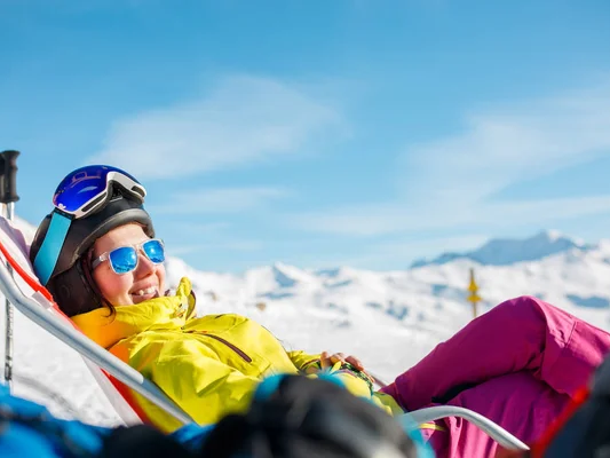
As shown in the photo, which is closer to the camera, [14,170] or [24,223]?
[14,170]

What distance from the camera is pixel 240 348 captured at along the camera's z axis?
2893 mm

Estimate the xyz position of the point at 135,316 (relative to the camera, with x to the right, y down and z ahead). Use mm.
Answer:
(-783, 405, 3051)

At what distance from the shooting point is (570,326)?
2.52m

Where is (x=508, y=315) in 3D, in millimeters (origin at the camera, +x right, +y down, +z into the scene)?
(801, 340, 2594)

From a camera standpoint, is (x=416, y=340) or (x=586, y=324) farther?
(x=416, y=340)

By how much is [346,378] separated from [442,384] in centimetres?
52

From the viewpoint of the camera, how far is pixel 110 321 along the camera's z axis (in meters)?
3.04

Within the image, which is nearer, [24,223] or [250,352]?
[250,352]

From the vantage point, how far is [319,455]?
36.8 inches

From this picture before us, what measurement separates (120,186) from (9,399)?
243 cm

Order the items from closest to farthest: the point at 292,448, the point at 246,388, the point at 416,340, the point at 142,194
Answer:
1. the point at 292,448
2. the point at 246,388
3. the point at 142,194
4. the point at 416,340

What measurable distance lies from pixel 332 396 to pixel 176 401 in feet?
4.92

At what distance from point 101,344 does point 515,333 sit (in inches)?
72.0

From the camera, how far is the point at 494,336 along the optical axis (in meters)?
2.63

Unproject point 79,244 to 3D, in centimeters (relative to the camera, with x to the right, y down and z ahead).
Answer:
(-112, 8, 327)

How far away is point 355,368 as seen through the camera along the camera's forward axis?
2921 millimetres

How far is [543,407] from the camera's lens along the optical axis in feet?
8.48

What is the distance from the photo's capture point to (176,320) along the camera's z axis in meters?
3.25

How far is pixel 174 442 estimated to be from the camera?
104cm

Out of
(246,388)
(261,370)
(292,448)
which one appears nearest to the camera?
(292,448)

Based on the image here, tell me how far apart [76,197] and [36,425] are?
2.35 metres

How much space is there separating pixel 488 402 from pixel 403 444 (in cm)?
178
